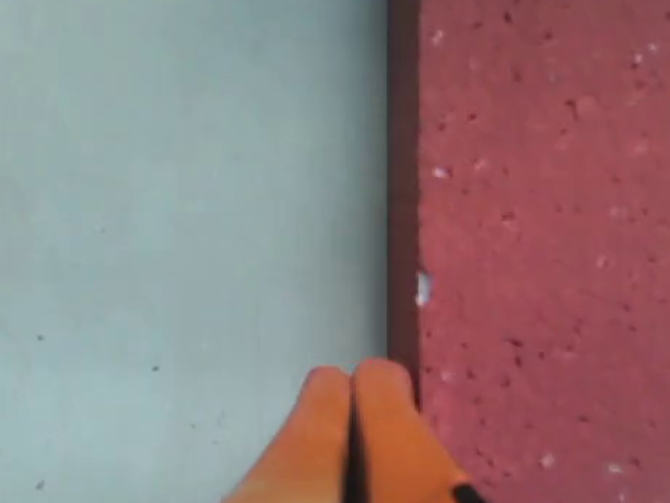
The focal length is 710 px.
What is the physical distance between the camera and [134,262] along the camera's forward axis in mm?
163

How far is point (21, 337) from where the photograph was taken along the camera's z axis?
0.534 feet

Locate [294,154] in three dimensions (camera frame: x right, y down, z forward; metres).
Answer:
(-0.009, -0.022, 0.163)

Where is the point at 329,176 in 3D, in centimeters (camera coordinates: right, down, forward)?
(-0.1, -1.7, 16.3)

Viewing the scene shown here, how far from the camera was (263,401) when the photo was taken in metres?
0.165

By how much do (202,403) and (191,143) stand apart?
59mm

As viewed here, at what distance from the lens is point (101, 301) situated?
16.3 cm

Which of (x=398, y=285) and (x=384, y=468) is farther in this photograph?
(x=398, y=285)

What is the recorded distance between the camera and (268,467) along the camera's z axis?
0.085 meters

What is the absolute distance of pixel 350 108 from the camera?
16.2 cm

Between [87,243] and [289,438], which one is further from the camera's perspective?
[87,243]

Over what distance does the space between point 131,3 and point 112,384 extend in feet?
0.279

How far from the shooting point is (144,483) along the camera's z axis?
6.50 inches

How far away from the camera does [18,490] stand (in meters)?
0.164

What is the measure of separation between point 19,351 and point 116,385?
0.022 meters

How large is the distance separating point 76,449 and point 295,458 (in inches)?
3.76

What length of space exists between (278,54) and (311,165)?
0.026 m

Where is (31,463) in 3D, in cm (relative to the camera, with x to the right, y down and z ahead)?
(-6.7, 4.7, 16.4)

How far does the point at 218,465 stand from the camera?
16.5 cm

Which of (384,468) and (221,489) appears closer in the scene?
(384,468)
